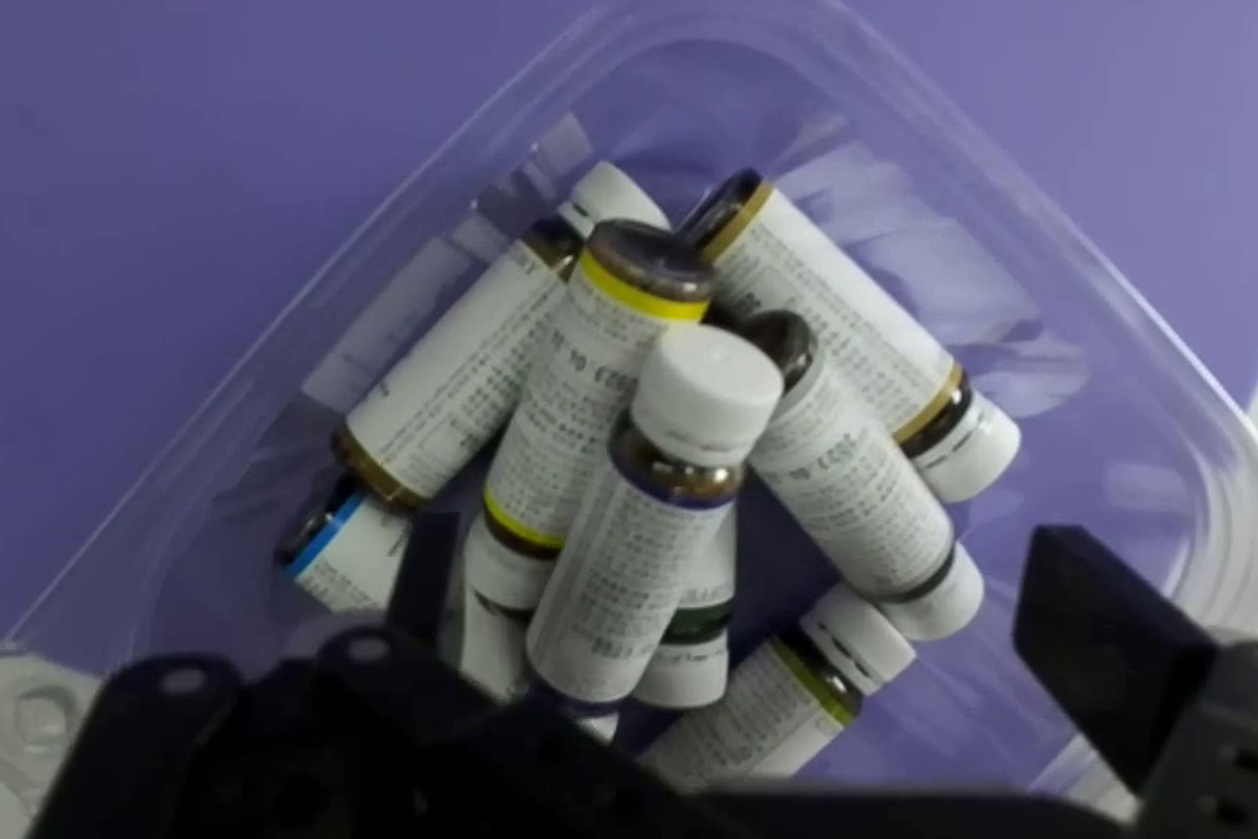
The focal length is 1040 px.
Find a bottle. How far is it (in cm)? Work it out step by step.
Position in the image: (784, 267)
Edge pixels: (702, 203), (998, 477)
Apparent size = sqrt((998 - 702)^2 + (477 - 203)^2) = 403 px
Physical size ≈ 8.1 cm
Distance = focal length * physical size / apparent size = 1040 * 8.1 / 403 = 20.9 cm
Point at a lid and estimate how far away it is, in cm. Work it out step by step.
Position in the image: (709, 387)
Edge pixels: (644, 366), (765, 426)
Apparent size = sqrt((765 - 644)^2 + (426 - 366)^2) = 135 px
Physical size ≈ 2.1 cm
Distance = focal length * physical size / apparent size = 1040 * 2.1 / 135 = 16.2 cm
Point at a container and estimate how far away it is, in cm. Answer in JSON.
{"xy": [714, 75], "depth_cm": 21.3}
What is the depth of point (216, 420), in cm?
22.2
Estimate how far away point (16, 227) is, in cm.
21.5
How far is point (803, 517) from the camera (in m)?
0.20
